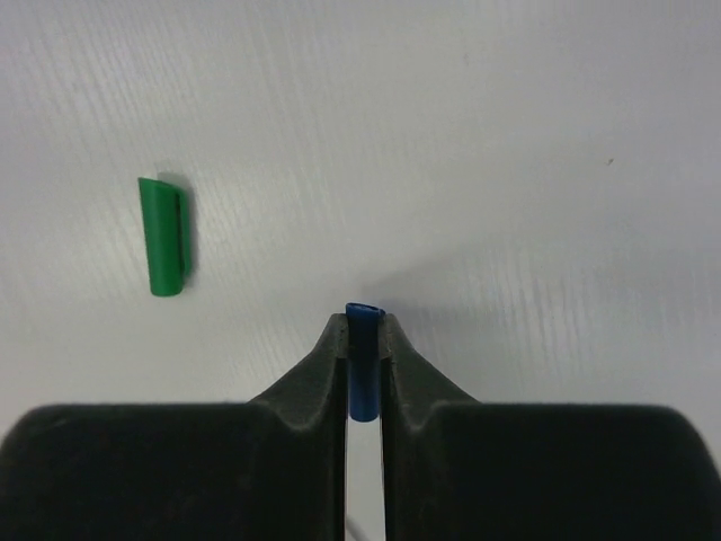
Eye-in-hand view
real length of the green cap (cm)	4.0
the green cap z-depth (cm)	15.0
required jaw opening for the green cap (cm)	1.5
